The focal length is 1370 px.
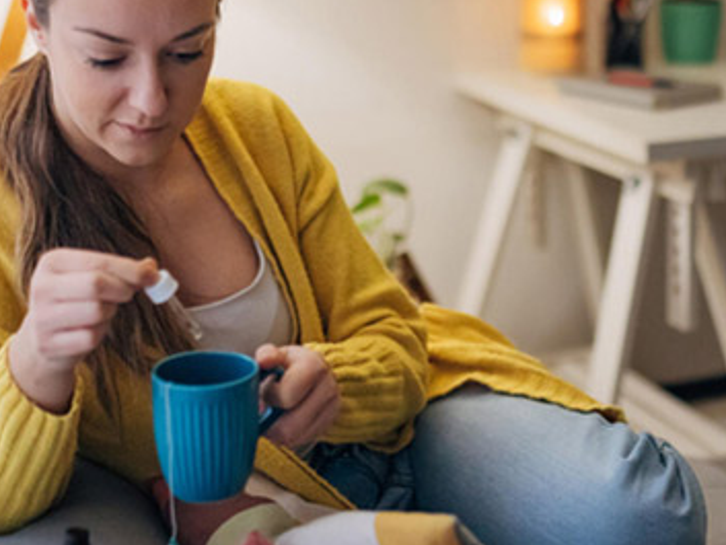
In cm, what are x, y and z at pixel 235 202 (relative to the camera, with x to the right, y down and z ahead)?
(-12, -7, 131)

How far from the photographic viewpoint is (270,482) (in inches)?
48.7

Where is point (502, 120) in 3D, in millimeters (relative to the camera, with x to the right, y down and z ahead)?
(234, -255, 2278)

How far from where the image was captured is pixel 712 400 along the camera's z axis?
2.64 metres

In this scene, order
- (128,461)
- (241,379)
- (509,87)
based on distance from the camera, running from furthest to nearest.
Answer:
(509,87), (128,461), (241,379)

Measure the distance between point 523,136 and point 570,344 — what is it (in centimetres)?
53

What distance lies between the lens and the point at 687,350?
2650mm

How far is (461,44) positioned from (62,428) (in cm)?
140

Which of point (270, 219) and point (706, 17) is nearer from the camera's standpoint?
point (270, 219)

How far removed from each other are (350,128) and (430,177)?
177 mm

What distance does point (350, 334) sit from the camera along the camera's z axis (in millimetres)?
1342

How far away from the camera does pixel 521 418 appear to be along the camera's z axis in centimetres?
128

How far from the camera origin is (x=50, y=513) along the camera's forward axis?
3.78 ft

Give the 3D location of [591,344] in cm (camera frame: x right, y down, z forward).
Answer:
(44, 14, 259)

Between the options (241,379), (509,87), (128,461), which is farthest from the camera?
(509,87)

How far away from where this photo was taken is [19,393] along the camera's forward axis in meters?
1.05

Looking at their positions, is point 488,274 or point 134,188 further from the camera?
point 488,274

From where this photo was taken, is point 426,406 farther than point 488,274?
No

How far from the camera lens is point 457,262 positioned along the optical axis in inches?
95.6

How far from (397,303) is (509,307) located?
1154 mm

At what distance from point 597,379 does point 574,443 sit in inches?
34.1

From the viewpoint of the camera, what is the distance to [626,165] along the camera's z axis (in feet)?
6.46

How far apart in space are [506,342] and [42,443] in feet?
1.97
